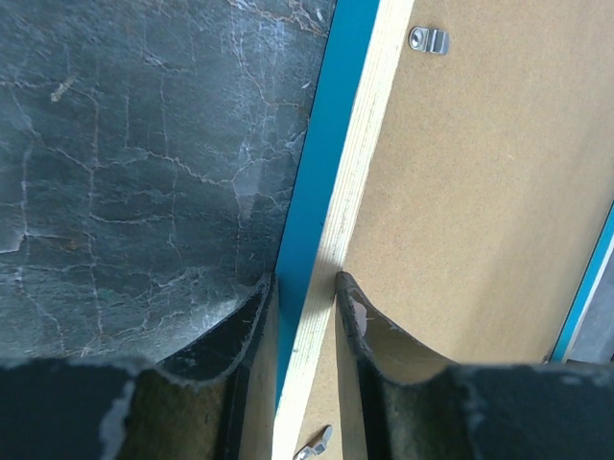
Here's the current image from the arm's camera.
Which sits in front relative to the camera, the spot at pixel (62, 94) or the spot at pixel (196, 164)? the spot at pixel (62, 94)
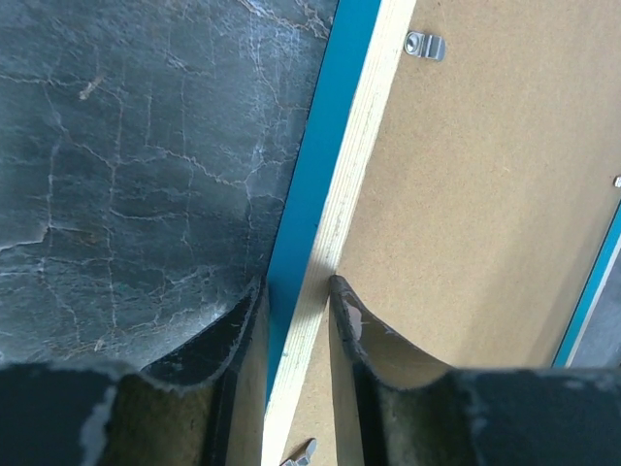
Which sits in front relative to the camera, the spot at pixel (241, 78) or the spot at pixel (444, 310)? the spot at pixel (241, 78)
